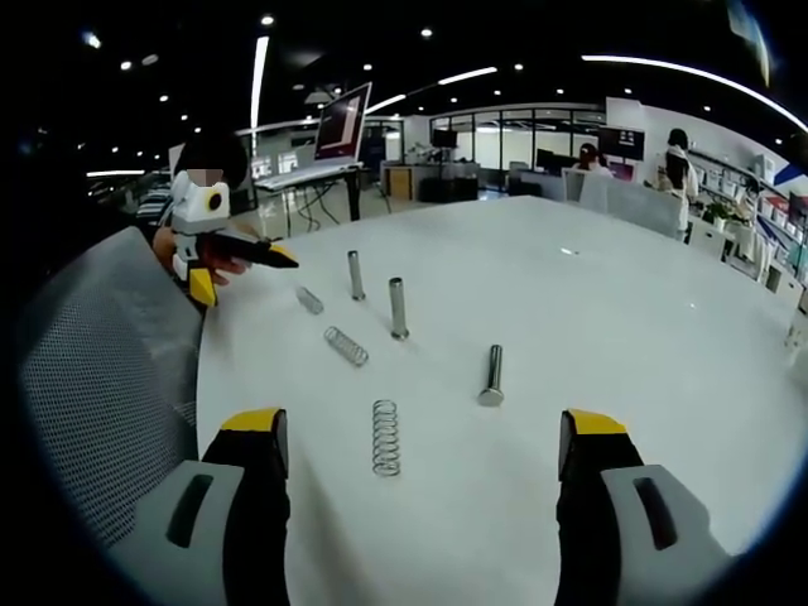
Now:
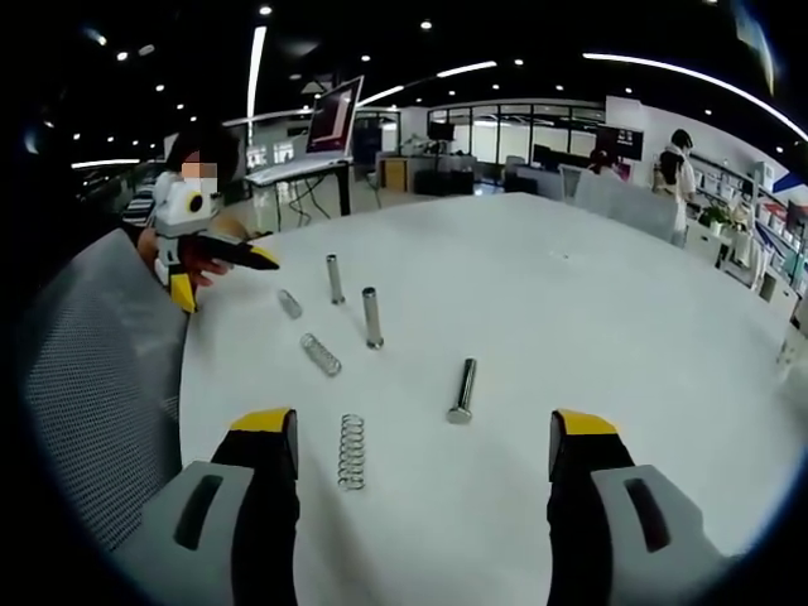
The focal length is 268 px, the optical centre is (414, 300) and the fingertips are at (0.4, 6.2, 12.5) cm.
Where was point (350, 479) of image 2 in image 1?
[385, 465]
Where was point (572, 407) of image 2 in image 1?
[583, 406]
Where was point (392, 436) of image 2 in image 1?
[424, 421]
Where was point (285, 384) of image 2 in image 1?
[309, 377]
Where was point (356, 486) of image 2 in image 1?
[391, 473]
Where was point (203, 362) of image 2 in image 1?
[222, 358]
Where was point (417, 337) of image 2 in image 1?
[440, 328]
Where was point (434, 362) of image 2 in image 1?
[459, 352]
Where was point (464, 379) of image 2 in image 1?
[492, 364]
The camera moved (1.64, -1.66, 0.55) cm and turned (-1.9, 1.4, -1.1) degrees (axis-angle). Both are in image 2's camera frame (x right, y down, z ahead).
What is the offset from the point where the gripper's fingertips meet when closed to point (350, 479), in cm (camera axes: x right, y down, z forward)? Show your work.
Same point in image 1: (385, 465)
Lens distortion: too large to triangulate
Estimated depth: about 13.7 cm
Right of the camera: about -4.0 cm
Down from the camera: about 11.2 cm
From the fingertips = (right, down, depth) - fingertips = (-4.0, 11.2, 13.7) - (0.4, 6.2, 12.5) = (-4.4, 5.0, 1.2) cm
Between the fingers? no
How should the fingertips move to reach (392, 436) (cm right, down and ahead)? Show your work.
Same point in image 1: (424, 421)
Lens distortion: too large to triangulate
Estimated depth: about 16.7 cm
Right of the camera: about -1.5 cm
Down from the camera: about 9.4 cm
From the fingertips = (right, down, depth) - fingertips = (-1.5, 9.4, 16.7) - (0.4, 6.2, 12.5) = (-1.9, 3.2, 4.2) cm
Between the fingers? no
